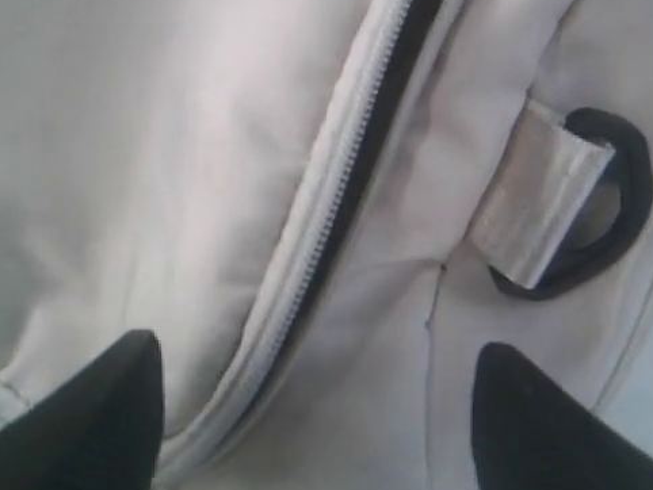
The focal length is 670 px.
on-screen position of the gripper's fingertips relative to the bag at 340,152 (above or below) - Below
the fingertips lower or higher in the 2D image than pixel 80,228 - Lower
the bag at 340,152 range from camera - 5.4 in
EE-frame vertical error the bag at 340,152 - Up 1.4 in
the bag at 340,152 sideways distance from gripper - Right 0.2 in
